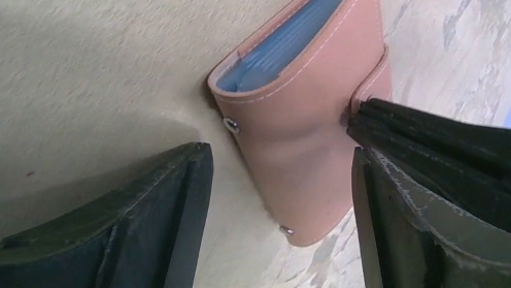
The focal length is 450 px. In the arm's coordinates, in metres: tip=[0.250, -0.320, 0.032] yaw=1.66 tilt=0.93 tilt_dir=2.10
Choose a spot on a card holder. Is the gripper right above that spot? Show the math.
Card holder: pixel (288, 84)
Spot straight below the gripper: (264, 145)
Error right in the image ≈ 0.004 m
Error up in the image ≈ 0.025 m
Image right, in the arm's axes = (cos(yaw), sin(yaw)) = (cos(1.66), sin(1.66)) = (-0.089, 0.996)
Image up, in the arm's axes = (-sin(yaw), cos(yaw)) = (-0.996, -0.089)
Move = error right * image right + error up * image up = 0.004 * (-0.089, 0.996) + 0.025 * (-0.996, -0.089) = (-0.025, 0.002) m
Goal = tip + move = (0.250, -0.320) + (-0.025, 0.002) = (0.225, -0.318) m
Length of the move = sqrt((-0.025)^2 + 0.002^2) = 0.025 m
Lined up (within 0.02 m)? 0.025 >= 0.02, so no
